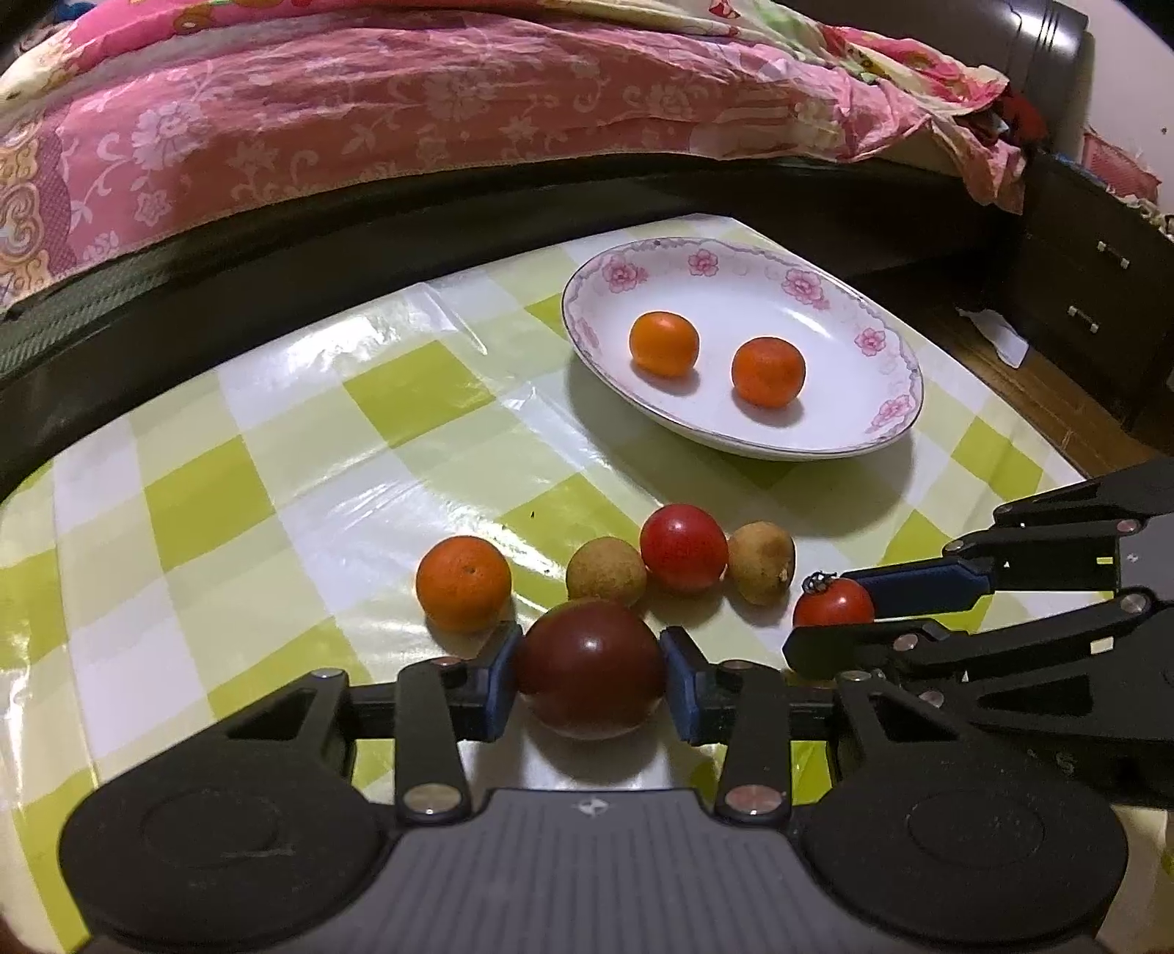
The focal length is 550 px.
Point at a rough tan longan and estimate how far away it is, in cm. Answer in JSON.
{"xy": [607, 571], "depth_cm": 17.0}
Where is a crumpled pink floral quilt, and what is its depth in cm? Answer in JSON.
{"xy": [352, 110], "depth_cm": 21.0}
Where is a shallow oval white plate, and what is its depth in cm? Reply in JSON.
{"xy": [880, 360], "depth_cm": 25.6}
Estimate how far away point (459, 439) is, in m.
0.227
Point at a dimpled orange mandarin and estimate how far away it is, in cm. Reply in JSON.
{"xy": [464, 583], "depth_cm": 15.9}
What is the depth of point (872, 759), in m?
0.062
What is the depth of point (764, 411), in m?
0.245
